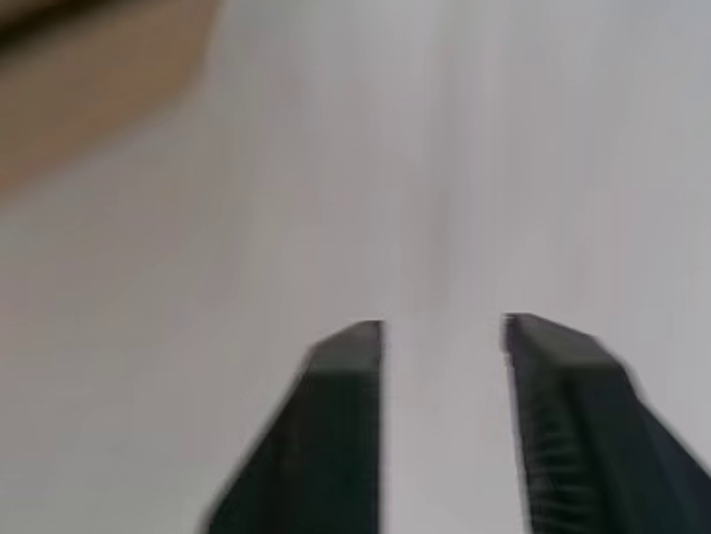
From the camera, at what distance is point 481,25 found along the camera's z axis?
7.49 inches

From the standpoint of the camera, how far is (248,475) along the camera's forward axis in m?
0.07

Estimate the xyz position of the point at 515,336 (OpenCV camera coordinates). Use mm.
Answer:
(20, 9, 91)

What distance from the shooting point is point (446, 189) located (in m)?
0.17

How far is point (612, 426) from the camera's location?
67 millimetres

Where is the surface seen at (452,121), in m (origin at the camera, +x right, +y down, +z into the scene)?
(0.024, -0.035, 0.182)

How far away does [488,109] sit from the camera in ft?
0.61

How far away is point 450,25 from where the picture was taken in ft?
0.62

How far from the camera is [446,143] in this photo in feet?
0.59

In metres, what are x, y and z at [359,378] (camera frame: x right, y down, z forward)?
(0.000, 0.011, 0.077)

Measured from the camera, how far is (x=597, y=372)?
0.241 feet

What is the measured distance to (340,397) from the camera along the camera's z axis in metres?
0.07
